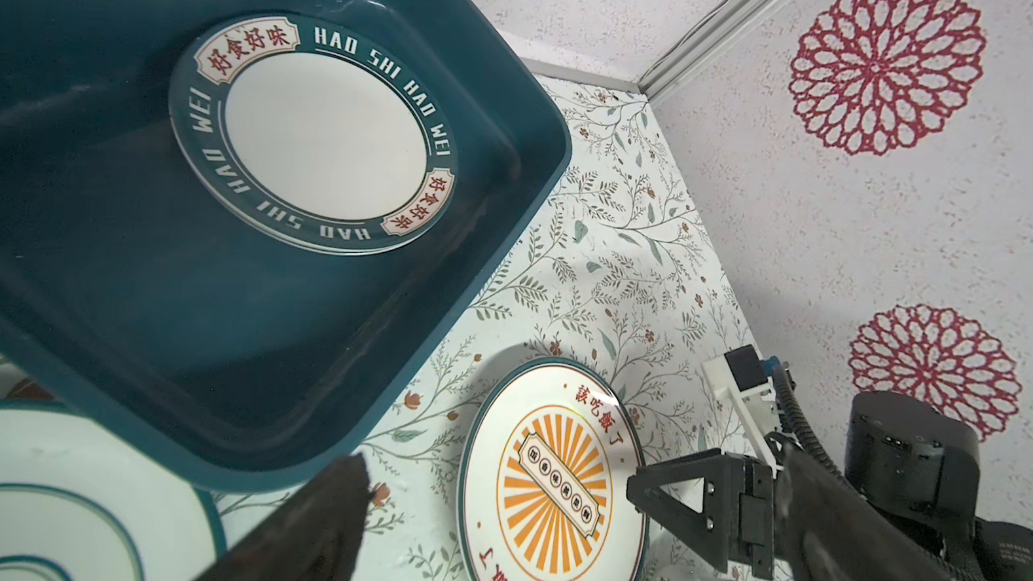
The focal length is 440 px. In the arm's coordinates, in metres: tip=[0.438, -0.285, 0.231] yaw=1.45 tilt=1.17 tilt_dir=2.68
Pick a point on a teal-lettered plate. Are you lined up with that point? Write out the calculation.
Teal-lettered plate: pixel (313, 138)
Going straight down, the gripper lands at: (308, 519)
Error right in the image ≈ -0.064 m
Error up in the image ≈ 0.216 m
Image right, in the arm's axes = (cos(yaw), sin(yaw)) = (cos(1.45), sin(1.45)) = (0.121, 0.993)
Image up, in the arm's axes = (-sin(yaw), cos(yaw)) = (-0.993, 0.121)
Move = error right × image right + error up × image up = -0.064 × (0.121, 0.993) + 0.216 × (-0.993, 0.121) = (-0.222, -0.037) m
Target = tip + move = (0.438, -0.285) + (-0.222, -0.037) = (0.216, -0.322) m
Distance to move = √((-0.222)² + (-0.037)²) = 0.225 m
Lined up (within 0.02 m)? 0.225 ≥ 0.02, so no
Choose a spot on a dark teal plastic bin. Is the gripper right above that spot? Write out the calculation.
Dark teal plastic bin: pixel (117, 245)
Going straight down, the gripper lands at: (308, 519)
Error right in the image ≈ -0.127 m
Error up in the image ≈ 0.112 m
Image right, in the arm's axes = (cos(yaw), sin(yaw)) = (cos(1.45), sin(1.45)) = (0.121, 0.993)
Image up, in the arm's axes = (-sin(yaw), cos(yaw)) = (-0.993, 0.121)
Move = error right × image right + error up × image up = -0.127 × (0.121, 0.993) + 0.112 × (-0.993, 0.121) = (-0.127, -0.113) m
Target = tip + move = (0.438, -0.285) + (-0.127, -0.113) = (0.311, -0.398) m
Distance to move = √((-0.127)² + (-0.113)²) = 0.170 m
Lined up (within 0.02 m)? 0.170 ≥ 0.02, so no
